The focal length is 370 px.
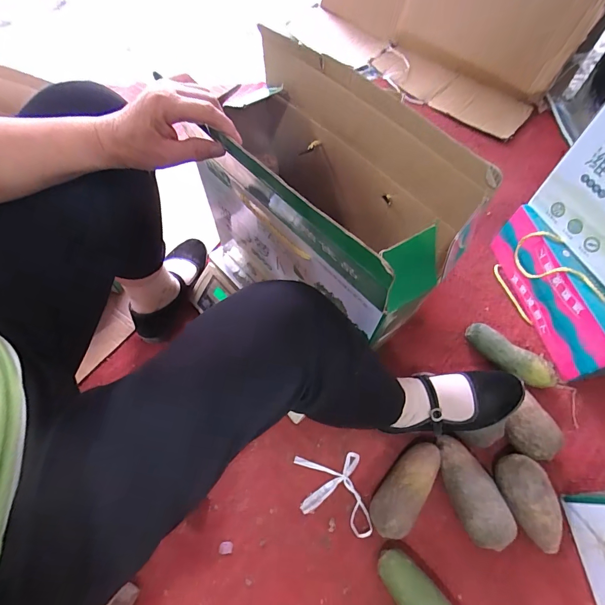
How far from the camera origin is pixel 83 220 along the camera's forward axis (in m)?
0.418

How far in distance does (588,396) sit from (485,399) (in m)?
0.319

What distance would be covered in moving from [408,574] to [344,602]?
10.8 cm

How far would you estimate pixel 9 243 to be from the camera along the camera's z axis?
15.21 inches

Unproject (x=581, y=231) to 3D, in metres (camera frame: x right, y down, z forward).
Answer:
(0.499, -0.126, 0.653)

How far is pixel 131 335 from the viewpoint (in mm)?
734

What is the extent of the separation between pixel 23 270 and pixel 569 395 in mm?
891

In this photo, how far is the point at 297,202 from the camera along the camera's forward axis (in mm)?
324

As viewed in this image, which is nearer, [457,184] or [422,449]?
[457,184]

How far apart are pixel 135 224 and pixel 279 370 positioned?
304 mm

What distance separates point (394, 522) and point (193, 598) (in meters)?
0.318

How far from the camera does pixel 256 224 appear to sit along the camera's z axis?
0.497m

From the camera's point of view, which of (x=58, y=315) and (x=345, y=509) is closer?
(x=58, y=315)

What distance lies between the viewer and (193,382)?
31.9cm

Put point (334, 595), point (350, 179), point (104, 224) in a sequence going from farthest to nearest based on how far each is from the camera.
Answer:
1. point (334, 595)
2. point (350, 179)
3. point (104, 224)

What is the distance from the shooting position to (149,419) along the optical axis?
321 mm

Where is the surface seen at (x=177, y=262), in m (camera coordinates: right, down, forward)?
(-0.258, -0.083, 0.752)

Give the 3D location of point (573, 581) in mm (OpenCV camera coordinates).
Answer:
(423, 435, 569)

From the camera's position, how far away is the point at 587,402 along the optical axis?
700mm

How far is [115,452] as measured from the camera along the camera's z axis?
31.6 cm

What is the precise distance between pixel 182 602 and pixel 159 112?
2.122ft

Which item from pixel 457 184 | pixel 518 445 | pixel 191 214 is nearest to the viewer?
pixel 457 184
